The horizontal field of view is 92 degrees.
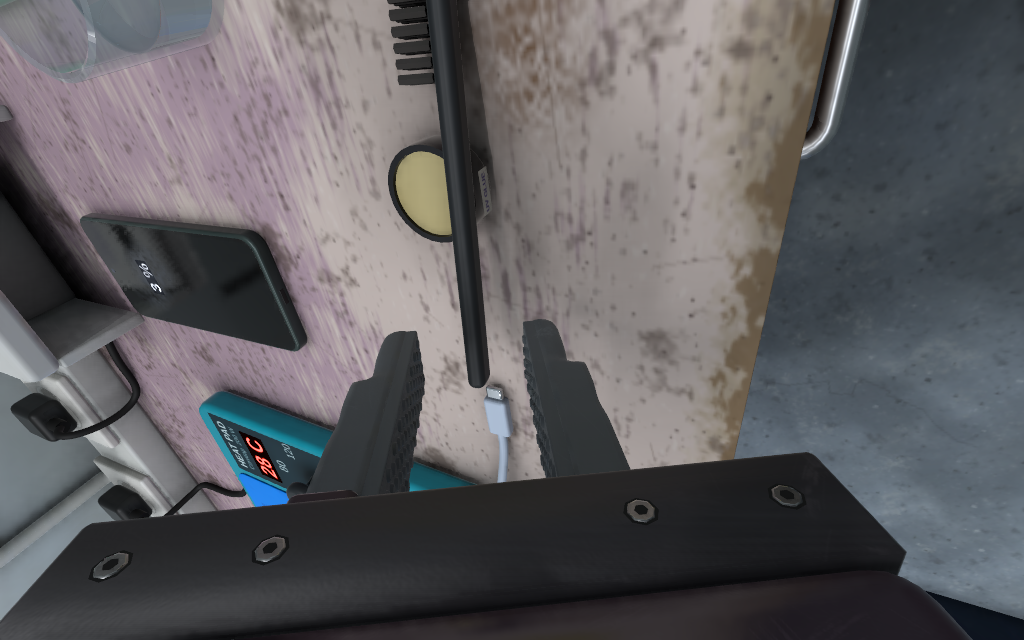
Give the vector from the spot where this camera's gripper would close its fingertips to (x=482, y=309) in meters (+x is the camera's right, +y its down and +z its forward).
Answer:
(0.002, -0.014, 0.017)

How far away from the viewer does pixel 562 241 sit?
0.179m

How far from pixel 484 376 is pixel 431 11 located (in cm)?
11.8

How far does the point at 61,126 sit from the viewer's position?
10.63 inches

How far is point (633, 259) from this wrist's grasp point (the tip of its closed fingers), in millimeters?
64

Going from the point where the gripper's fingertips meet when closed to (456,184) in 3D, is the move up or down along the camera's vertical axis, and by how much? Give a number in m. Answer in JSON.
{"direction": "up", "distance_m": 0.053}

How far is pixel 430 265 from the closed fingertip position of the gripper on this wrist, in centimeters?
6.5

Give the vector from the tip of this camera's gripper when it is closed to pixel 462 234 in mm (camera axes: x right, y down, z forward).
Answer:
(-3, -39, 0)

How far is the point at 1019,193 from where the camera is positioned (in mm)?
702

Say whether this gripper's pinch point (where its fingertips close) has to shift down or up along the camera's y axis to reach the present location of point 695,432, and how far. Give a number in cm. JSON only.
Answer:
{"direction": "down", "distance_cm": 3.6}

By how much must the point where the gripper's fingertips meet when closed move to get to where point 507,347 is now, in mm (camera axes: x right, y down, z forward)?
(11, 2, 59)

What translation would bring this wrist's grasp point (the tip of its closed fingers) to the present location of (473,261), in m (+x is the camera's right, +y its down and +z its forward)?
(0.000, -0.030, 0.005)

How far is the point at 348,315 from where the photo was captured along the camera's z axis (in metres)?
0.258

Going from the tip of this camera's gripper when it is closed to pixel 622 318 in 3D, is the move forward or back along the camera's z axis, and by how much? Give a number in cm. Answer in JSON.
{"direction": "forward", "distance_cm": 2.4}

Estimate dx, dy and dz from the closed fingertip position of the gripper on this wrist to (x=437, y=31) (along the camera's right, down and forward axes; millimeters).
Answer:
(-8, -92, -23)

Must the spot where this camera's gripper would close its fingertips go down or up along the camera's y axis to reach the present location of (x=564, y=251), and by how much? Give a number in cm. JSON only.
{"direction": "up", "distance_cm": 3.6}

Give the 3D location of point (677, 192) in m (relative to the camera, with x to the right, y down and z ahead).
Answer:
(0.051, -0.039, 0.152)

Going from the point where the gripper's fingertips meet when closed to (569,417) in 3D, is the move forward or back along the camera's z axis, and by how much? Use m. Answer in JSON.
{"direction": "back", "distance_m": 0.054}
